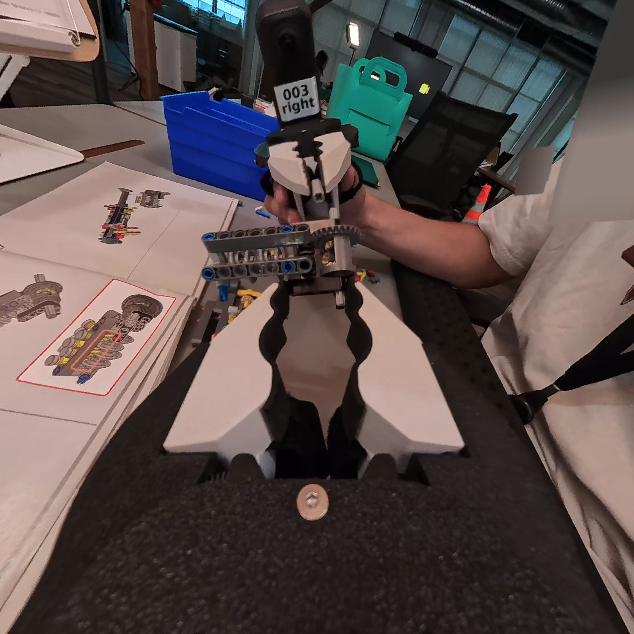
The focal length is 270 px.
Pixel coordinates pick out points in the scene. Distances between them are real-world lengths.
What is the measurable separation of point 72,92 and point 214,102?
359.2 centimetres

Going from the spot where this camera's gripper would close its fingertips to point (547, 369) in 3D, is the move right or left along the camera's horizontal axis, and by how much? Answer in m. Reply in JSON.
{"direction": "right", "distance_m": 0.250}

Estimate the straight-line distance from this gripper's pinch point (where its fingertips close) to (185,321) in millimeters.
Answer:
133

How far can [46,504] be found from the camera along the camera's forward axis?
0.13m

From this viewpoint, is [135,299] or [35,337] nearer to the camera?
[35,337]

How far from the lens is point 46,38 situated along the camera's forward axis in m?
0.27

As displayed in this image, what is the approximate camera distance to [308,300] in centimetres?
31.7

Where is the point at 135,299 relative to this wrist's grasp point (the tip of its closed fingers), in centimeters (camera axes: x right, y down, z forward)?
(-15.2, -0.1, 7.0)

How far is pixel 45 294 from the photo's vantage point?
7.71 inches

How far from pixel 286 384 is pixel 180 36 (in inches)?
218.01

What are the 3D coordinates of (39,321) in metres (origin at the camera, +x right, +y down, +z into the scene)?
(-0.193, 0.003, 0.185)

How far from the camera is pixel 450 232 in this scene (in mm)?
384

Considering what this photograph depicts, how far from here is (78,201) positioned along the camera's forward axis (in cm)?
30.7

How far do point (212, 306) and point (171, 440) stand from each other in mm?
201

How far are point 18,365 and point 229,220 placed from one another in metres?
0.29

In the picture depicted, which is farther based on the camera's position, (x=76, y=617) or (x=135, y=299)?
(x=135, y=299)

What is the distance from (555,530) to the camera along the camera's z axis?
0.163 ft

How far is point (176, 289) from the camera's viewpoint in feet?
0.84

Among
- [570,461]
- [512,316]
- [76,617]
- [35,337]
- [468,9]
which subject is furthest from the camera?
[468,9]

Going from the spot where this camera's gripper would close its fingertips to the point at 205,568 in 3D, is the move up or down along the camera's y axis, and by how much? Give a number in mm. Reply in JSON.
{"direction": "down", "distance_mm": 54}

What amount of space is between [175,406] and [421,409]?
6.7 cm

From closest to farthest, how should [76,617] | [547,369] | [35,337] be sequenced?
[76,617], [35,337], [547,369]

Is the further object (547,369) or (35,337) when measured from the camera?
(547,369)

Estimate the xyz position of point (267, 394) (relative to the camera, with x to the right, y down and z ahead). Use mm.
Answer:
(-14, 22, 75)

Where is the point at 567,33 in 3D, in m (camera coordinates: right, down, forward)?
(3.810, -4.313, 4.052)

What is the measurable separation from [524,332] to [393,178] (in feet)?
4.11

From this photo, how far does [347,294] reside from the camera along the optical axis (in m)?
0.13
